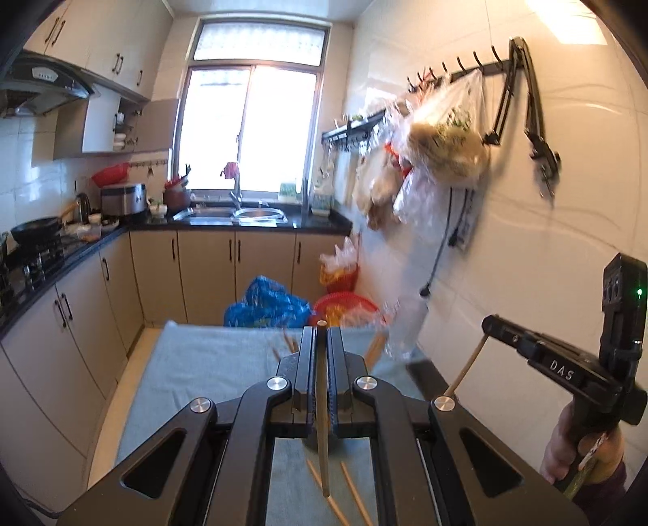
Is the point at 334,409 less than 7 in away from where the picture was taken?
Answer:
yes
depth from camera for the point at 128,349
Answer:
45.8 in
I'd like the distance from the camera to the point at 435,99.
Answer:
19.9 in
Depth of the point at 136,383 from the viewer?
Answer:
40.7 in
